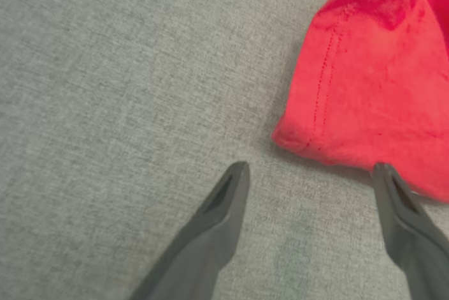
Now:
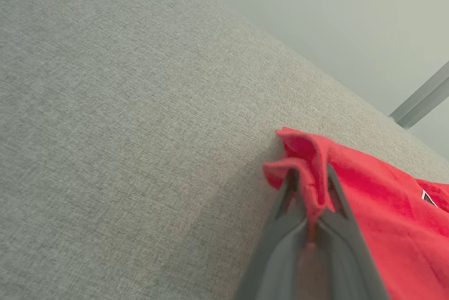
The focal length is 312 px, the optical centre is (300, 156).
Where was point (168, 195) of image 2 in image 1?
[162, 39]
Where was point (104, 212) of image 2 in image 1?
[76, 59]
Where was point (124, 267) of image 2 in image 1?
[113, 128]
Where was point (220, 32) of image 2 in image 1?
out of view
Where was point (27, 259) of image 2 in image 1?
out of view
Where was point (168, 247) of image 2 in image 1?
[170, 104]
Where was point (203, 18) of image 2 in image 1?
out of view
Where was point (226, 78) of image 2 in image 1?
out of view
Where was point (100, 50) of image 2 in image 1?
out of view
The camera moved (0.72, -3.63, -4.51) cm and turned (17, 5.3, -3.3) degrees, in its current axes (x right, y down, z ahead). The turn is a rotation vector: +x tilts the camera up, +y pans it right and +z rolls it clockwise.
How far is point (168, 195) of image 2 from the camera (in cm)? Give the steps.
In image 1: (162, 39)
Lens distortion: small
Corrected for the turn = (162, 39) rotated by (-17, -5.3, 3.3) degrees = (141, 126)
Disparity in y = 126 - 195 = -69 px
Pixels from centre = 126 - 156 = -30 px
Depth = (focal length * move down - pixels from centre * move ahead) / disparity = (312 * (-3.63) - (-30) * (-4.51)) / (-69) = (-1132.56 - 135.3) / (-69) = -1267.86 / (-69) = 18.4 cm
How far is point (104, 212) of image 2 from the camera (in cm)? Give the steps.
In image 1: (76, 59)
Lens distortion: too large to triangulate
Estimated depth ~ 15.8 cm
